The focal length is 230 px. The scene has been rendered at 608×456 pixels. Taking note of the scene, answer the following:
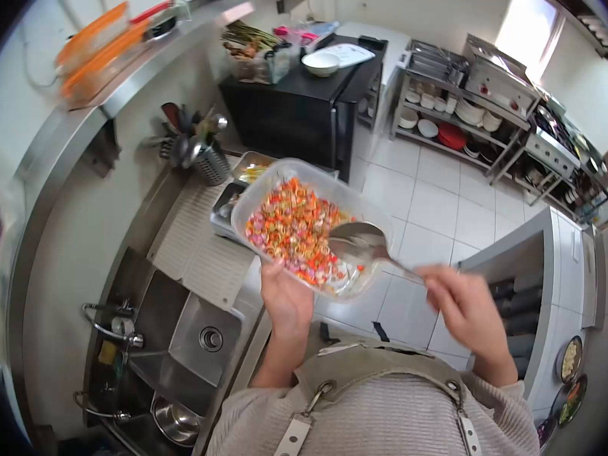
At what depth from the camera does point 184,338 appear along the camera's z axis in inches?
35.04

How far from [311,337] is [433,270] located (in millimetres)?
515

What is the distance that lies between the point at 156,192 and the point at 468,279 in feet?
2.973

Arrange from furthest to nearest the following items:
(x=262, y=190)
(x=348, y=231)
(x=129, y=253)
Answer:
(x=129, y=253) > (x=262, y=190) > (x=348, y=231)

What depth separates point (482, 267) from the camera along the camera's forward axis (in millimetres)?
1086

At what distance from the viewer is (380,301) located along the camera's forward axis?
1331 millimetres

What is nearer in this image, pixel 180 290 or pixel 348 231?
pixel 348 231

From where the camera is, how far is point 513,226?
1.415 metres

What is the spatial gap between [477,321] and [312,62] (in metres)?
0.694

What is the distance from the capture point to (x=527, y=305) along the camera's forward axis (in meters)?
0.814

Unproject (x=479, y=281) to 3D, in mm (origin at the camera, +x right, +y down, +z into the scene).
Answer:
(180, 57, 185)

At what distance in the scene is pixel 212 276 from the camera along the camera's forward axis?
2.276 ft

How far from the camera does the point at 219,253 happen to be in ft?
2.370

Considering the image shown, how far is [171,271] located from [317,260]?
60.8cm

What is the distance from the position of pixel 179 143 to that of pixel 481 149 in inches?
83.58

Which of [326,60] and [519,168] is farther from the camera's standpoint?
[519,168]

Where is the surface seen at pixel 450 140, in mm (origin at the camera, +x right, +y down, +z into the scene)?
(1226, -737, 1570)

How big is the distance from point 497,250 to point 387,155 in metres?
1.128

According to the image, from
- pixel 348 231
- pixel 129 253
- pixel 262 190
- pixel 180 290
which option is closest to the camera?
pixel 348 231

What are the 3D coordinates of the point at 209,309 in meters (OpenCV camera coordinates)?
(-0.415, 0.356, 0.919)

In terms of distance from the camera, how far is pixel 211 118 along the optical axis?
2.098 feet

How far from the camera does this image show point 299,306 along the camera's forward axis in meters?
0.304

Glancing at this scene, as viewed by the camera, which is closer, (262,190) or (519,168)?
(262,190)
